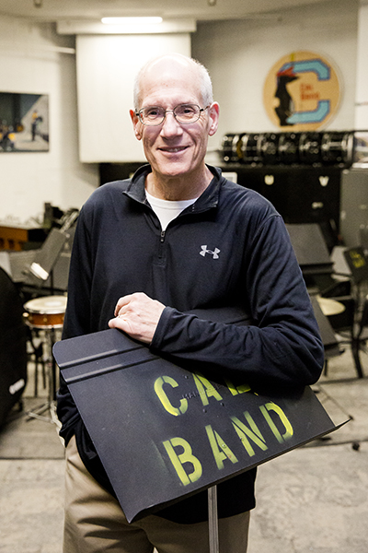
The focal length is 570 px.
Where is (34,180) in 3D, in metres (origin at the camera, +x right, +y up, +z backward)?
(-2.38, 1.53, -9.06)

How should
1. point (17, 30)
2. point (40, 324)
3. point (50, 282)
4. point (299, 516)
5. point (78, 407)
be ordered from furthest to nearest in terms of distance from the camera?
point (17, 30) → point (50, 282) → point (40, 324) → point (299, 516) → point (78, 407)

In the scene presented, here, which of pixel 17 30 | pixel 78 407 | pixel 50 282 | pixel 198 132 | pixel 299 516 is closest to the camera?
pixel 78 407

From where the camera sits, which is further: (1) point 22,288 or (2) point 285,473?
(1) point 22,288

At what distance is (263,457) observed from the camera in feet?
3.79

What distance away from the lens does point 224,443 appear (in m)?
1.15

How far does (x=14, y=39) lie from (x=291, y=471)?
7.73m

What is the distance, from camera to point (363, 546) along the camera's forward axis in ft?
9.37

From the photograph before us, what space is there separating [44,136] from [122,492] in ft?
28.8

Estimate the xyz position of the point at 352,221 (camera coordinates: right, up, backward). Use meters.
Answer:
(2.18, 0.71, -7.35)

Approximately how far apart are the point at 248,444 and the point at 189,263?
1.46 ft

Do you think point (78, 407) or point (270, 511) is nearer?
point (78, 407)

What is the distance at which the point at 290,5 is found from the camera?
8.17 m

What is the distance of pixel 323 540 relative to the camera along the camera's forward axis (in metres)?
2.89

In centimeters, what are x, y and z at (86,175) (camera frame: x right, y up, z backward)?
(-164, 169, -956)

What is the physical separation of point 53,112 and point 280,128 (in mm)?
3645

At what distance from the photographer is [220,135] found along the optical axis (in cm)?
966

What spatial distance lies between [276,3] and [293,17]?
78 cm

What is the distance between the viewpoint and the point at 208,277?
1.37 meters

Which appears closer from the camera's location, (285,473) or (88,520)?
(88,520)

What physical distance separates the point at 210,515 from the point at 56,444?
293cm

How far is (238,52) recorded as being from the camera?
30.0ft

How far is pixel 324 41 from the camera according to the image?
8.50 m
